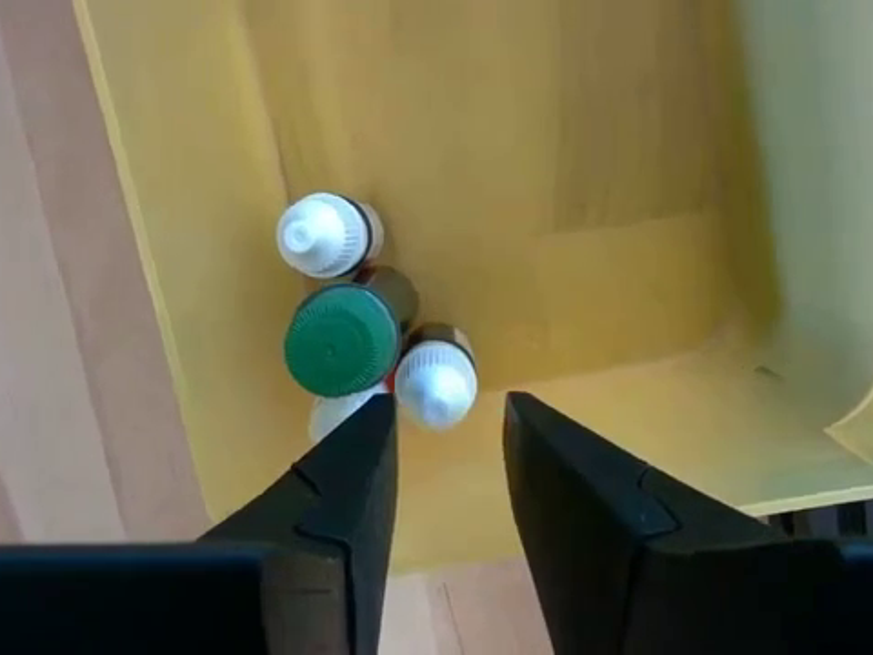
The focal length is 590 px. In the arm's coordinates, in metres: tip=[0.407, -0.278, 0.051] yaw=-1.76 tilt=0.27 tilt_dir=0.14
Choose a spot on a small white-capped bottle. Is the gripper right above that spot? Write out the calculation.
Small white-capped bottle: at (435, 381)
Going straight down, the gripper lands at: (463, 416)
Offset right in the image ≈ -0.006 m
Offset up in the image ≈ 0.007 m
Image right, in the arm's axes = (cos(yaw), sin(yaw)) = (cos(-1.76), sin(-1.76)) = (-0.188, -0.982)
Image up, in the arm's axes = (-sin(yaw), cos(yaw)) = (0.982, -0.188)
Move = offset right * image right + offset up * image up = -0.006 * (-0.188, -0.982) + 0.007 * (0.982, -0.188) = (0.008, 0.005) m
Goal = tip + move = (0.407, -0.278) + (0.008, 0.005) = (0.415, -0.273) m
Length of the move = sqrt(0.008^2 + 0.005^2) = 0.009 m
Lined up (within 0.02 m)? 0.009 < 0.02, so yes
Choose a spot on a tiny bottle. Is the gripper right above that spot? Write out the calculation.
Tiny bottle: at (355, 317)
Going straight down, the gripper lands at: (463, 416)
Offset right in the image ≈ -0.018 m
Offset up in the image ≈ 0.021 m
Image right, in the arm's axes = (cos(yaw), sin(yaw)) = (cos(-1.76), sin(-1.76)) = (-0.188, -0.982)
Image up, in the arm's axes = (-sin(yaw), cos(yaw)) = (0.982, -0.188)
Move = offset right * image right + offset up * image up = -0.018 * (-0.188, -0.982) + 0.021 * (0.982, -0.188) = (0.024, 0.014) m
Goal = tip + move = (0.407, -0.278) + (0.024, 0.014) = (0.431, -0.264) m
Length of the move = sqrt(0.024^2 + 0.014^2) = 0.028 m
Lined up (within 0.02 m)? 0.028 >= 0.02, so no
